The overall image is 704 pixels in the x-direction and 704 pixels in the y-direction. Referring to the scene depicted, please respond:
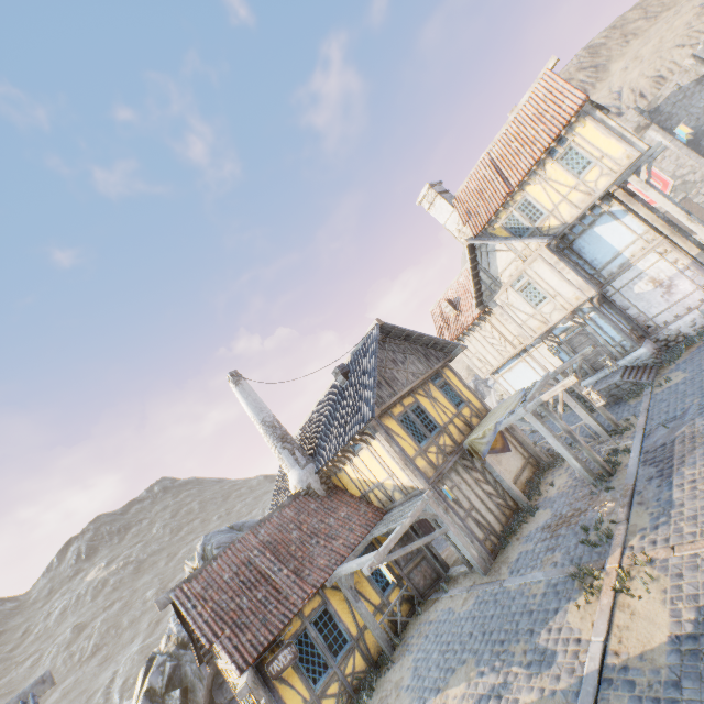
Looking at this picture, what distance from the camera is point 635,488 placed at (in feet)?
30.2

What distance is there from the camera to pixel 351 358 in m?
16.1

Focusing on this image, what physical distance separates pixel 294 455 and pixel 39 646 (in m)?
81.3

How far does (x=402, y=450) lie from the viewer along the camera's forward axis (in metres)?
12.2

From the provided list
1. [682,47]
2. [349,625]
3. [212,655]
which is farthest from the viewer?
[682,47]

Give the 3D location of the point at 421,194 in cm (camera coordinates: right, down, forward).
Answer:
(427, -966, 2153)

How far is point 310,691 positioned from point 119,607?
71729 mm

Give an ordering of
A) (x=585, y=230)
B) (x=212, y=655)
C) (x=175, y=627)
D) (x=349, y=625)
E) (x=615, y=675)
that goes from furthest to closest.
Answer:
1. (x=175, y=627)
2. (x=585, y=230)
3. (x=212, y=655)
4. (x=349, y=625)
5. (x=615, y=675)

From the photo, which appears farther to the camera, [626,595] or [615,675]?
[626,595]

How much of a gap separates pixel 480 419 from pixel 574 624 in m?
8.47

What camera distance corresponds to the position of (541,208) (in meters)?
16.3

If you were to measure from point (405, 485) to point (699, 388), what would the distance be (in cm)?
985

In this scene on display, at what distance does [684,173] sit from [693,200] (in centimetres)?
307

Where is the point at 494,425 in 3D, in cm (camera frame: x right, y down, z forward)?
(499, 256, 1232)

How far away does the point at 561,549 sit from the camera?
930cm

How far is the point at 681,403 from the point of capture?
1117 centimetres

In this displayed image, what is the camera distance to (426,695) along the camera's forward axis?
8.32m

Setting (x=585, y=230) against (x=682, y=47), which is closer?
(x=585, y=230)

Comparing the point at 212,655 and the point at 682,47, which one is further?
the point at 682,47

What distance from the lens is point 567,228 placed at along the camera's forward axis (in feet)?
52.5

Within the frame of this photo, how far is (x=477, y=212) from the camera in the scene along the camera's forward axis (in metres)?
18.5

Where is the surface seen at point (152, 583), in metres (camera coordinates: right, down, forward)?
(-36.37, 42.18, 64.12)

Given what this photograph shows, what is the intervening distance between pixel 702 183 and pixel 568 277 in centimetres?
3690
